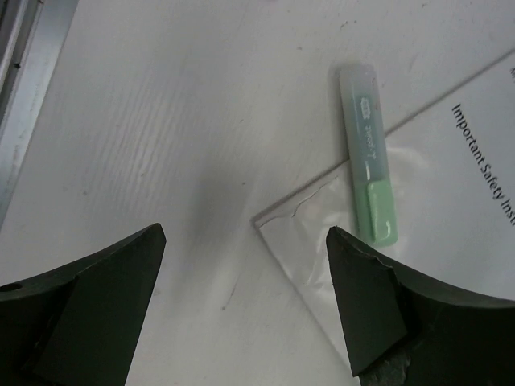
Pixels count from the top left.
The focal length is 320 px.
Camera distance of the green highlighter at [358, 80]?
200 millimetres
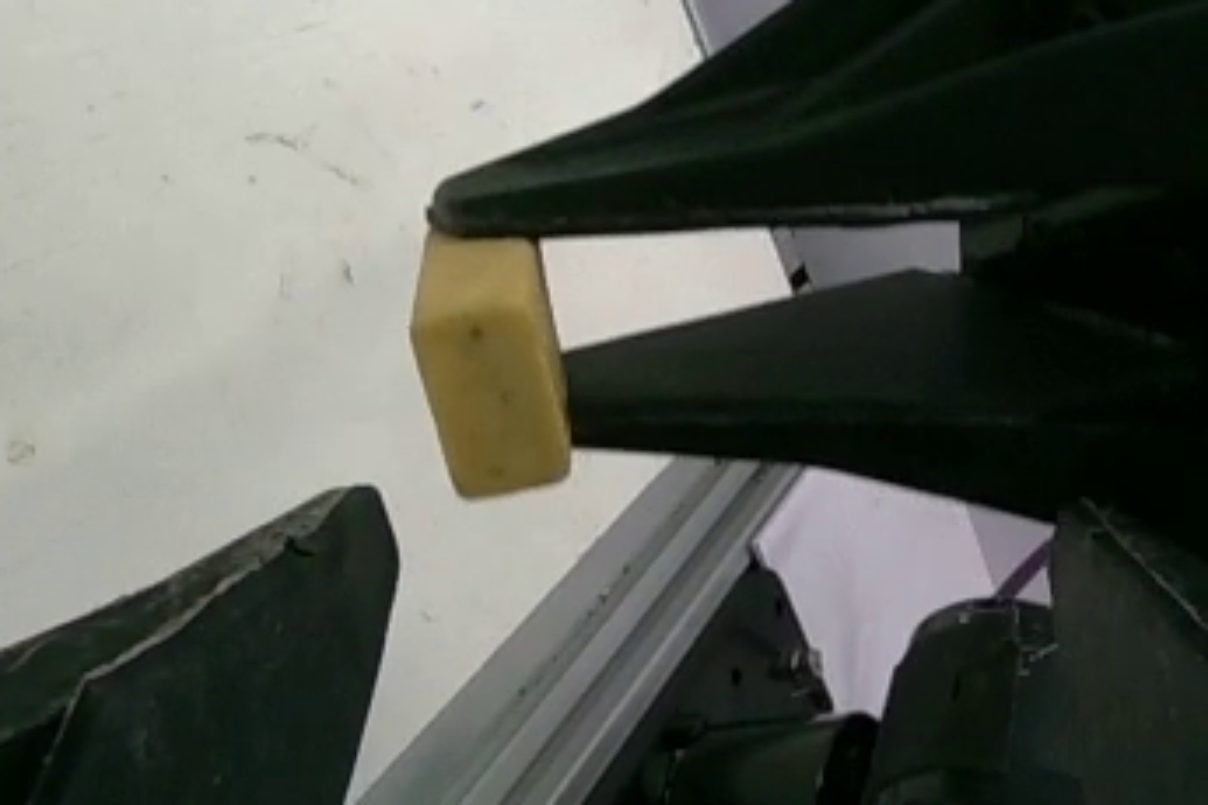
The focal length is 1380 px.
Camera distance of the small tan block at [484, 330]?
139 millimetres
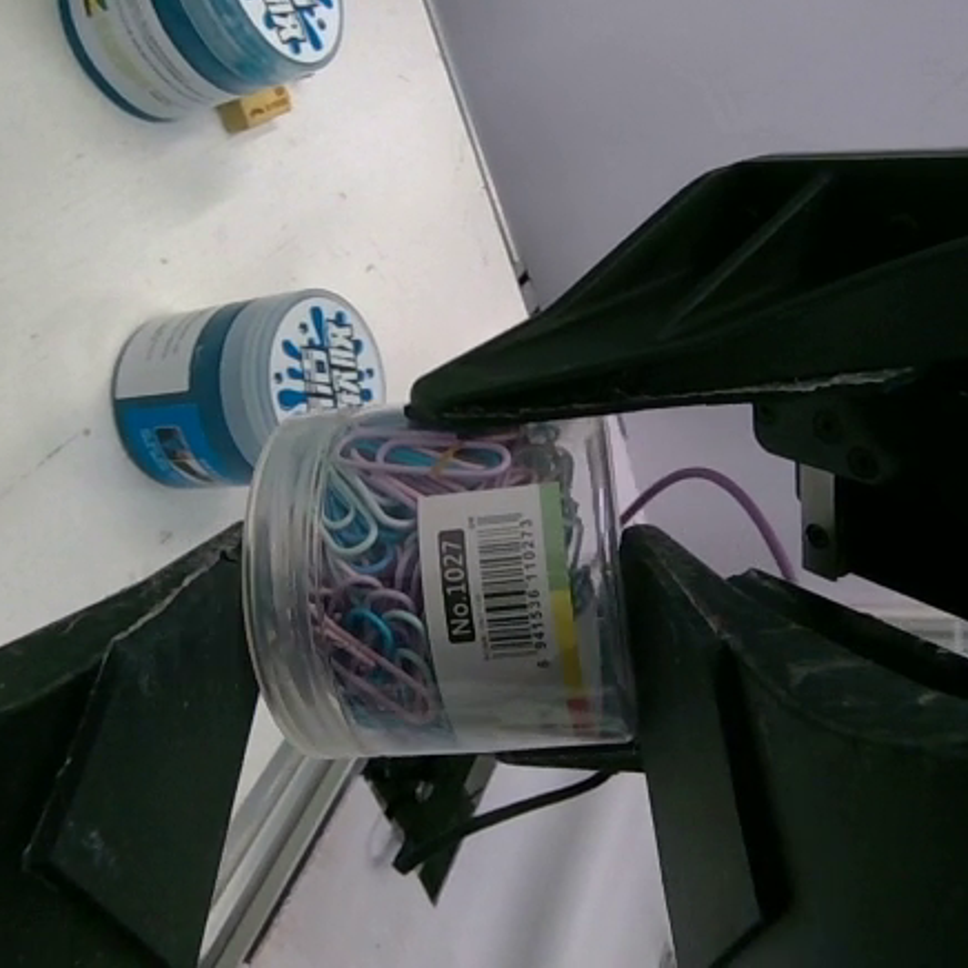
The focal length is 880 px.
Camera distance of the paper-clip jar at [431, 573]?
123 millimetres
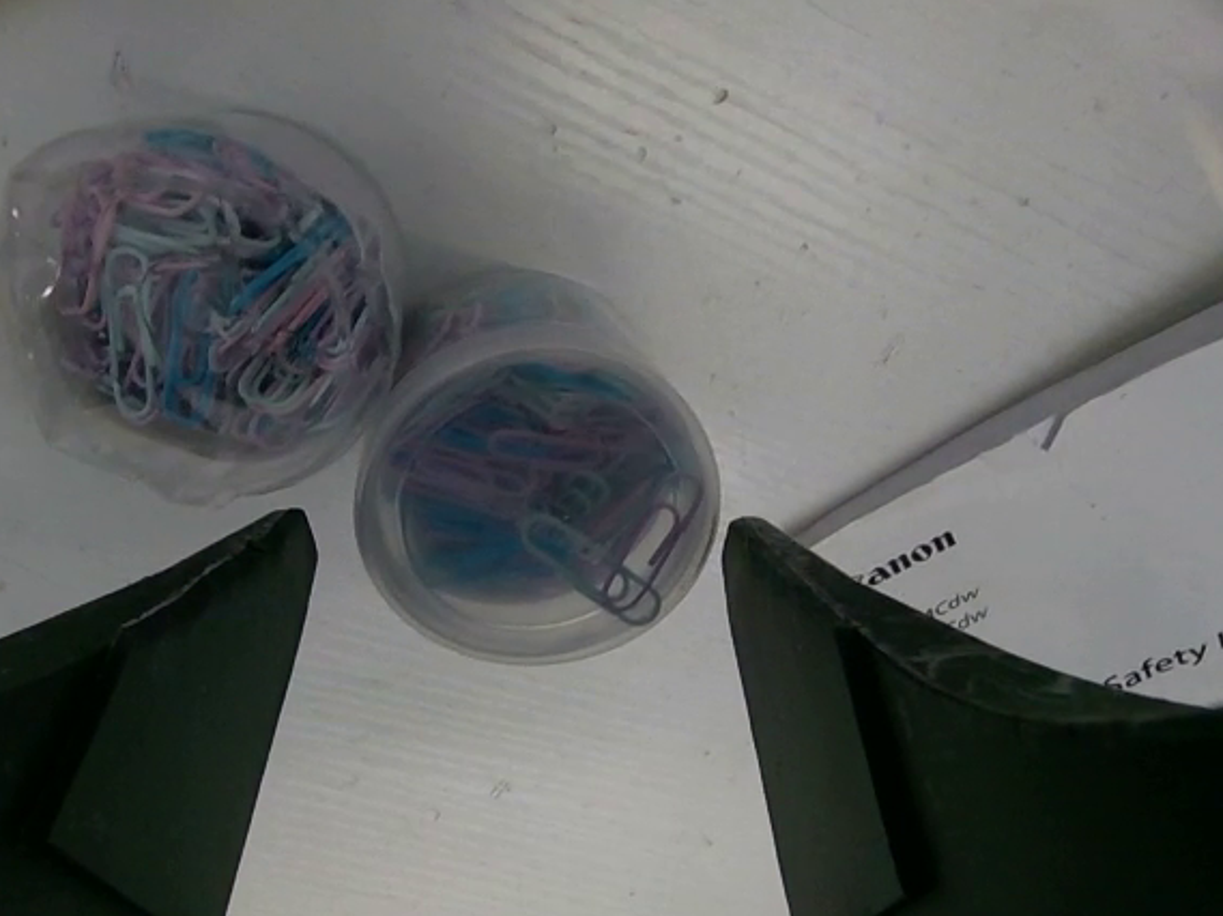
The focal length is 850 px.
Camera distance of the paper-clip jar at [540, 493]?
144 millimetres
